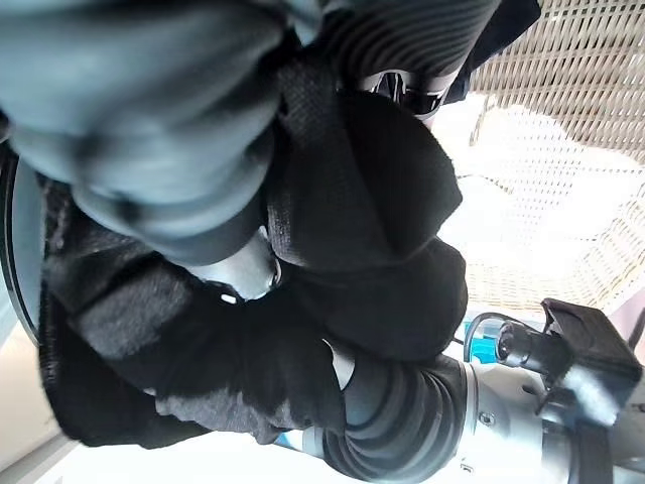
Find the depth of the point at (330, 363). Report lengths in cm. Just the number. 10.9
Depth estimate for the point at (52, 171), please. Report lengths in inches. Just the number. 1.9
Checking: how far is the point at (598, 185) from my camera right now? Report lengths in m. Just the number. 0.338
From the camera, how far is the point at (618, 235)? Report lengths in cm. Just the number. 36.3
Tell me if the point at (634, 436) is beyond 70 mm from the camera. yep
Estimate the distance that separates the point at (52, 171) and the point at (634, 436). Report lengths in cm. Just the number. 21.3
